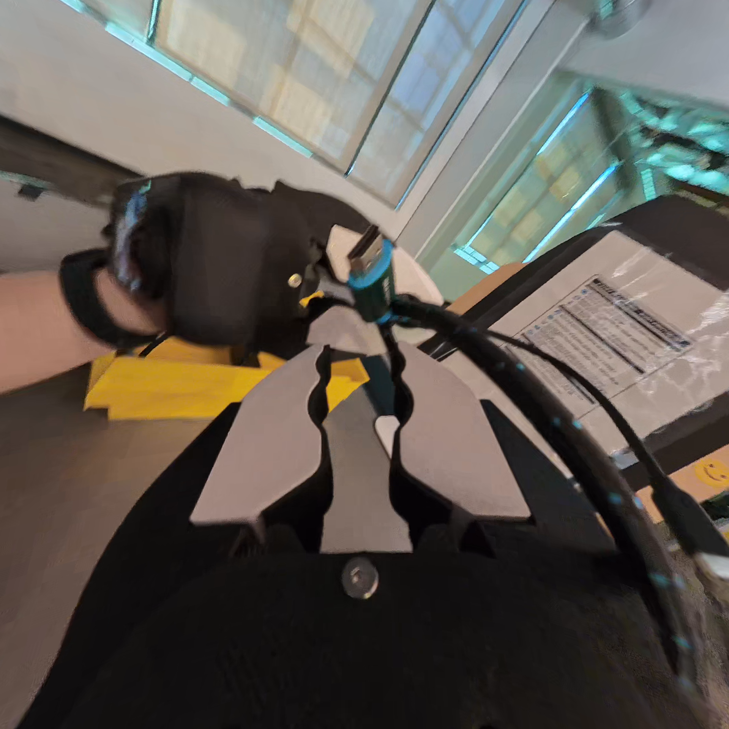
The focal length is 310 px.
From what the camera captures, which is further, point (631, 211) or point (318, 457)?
point (631, 211)

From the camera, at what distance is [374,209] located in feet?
10.63

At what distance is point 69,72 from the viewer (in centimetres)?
175.9

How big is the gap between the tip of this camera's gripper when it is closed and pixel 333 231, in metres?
0.07

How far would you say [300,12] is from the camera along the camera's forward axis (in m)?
2.02

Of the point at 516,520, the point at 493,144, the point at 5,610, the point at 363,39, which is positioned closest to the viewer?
the point at 516,520

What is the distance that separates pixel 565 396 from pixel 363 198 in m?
3.23

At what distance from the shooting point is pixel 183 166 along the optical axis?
2282mm

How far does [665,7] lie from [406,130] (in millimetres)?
1873

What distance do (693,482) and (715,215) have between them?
35.2 cm

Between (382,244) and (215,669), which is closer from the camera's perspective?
(215,669)

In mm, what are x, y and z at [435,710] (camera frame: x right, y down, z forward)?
(9, 43, 38)

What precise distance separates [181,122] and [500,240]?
4074 mm

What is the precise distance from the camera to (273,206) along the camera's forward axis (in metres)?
0.15

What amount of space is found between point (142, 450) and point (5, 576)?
0.12 m

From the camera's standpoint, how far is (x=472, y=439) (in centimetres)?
8.1

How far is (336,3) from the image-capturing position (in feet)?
6.79

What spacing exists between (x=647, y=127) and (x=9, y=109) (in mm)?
5160

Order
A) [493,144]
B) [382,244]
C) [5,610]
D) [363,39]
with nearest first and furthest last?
[382,244]
[5,610]
[363,39]
[493,144]

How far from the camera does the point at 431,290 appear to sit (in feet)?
0.65

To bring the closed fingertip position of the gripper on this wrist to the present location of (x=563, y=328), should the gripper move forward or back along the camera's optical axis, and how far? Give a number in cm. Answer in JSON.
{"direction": "forward", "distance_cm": 24.1}

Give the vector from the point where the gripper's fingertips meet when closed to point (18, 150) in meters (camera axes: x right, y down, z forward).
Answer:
(-1.924, -1.185, 1.559)

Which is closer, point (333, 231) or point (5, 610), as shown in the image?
point (333, 231)

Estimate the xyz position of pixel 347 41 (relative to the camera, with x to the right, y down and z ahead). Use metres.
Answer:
(-0.120, -2.354, 2.227)

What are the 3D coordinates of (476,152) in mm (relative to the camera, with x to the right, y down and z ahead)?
(1081, -2054, 2957)

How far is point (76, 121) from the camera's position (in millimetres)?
1903

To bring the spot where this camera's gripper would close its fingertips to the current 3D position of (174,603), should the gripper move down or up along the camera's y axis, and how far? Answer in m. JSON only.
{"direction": "down", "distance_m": 0.044}
